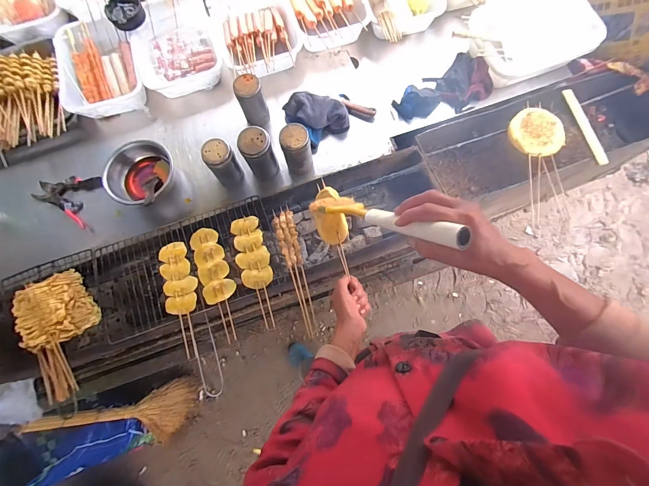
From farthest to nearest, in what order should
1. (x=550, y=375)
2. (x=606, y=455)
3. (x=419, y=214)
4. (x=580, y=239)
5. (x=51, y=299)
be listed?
(x=580, y=239)
(x=51, y=299)
(x=419, y=214)
(x=550, y=375)
(x=606, y=455)

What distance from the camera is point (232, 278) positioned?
2.191ft

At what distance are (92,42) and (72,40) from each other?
0.050m

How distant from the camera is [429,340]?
0.409 meters

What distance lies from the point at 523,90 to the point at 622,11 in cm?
27.9

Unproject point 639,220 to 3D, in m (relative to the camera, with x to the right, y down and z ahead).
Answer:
(1.446, -0.101, 1.419)

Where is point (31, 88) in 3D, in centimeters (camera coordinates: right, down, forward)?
(-70.0, -37.2, 74.1)

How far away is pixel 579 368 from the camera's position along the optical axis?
0.251 meters

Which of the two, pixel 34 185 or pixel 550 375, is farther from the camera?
pixel 34 185

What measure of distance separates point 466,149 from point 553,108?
242 mm

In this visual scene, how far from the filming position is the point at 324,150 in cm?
78.5

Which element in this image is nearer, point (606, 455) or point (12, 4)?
point (606, 455)

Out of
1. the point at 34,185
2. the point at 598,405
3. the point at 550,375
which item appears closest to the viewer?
the point at 598,405

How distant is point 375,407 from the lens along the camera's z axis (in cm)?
29.7

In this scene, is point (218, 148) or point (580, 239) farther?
point (580, 239)

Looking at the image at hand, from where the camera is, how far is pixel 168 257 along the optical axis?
651 mm

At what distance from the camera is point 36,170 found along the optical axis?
75.5 cm

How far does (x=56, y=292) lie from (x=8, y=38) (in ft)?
2.267

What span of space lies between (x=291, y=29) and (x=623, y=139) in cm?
95.6

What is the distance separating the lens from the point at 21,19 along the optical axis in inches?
31.93

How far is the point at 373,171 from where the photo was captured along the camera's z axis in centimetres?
74.0

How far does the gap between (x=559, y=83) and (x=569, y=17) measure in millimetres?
150

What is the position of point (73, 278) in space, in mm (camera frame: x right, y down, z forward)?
(-537, 75, 661)
